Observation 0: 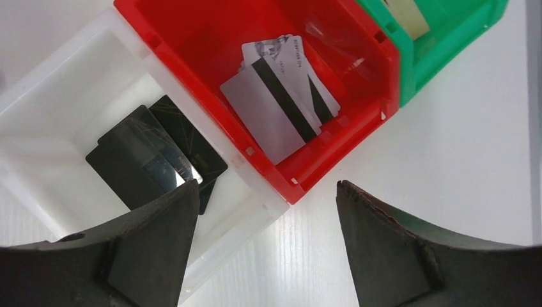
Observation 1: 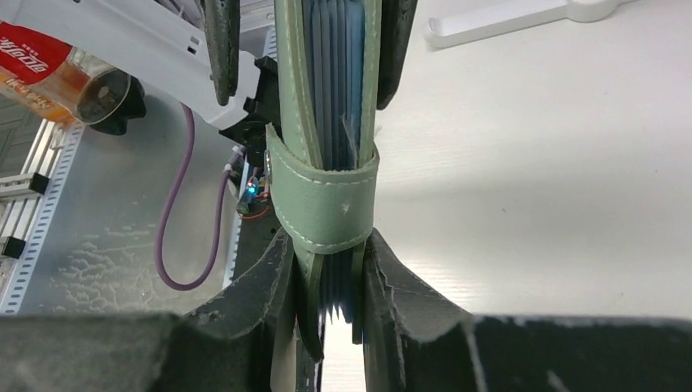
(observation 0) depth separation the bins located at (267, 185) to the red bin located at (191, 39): 0.055 m.
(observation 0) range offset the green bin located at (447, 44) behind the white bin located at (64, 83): 0.037 m.
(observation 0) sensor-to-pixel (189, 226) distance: 0.130 m.
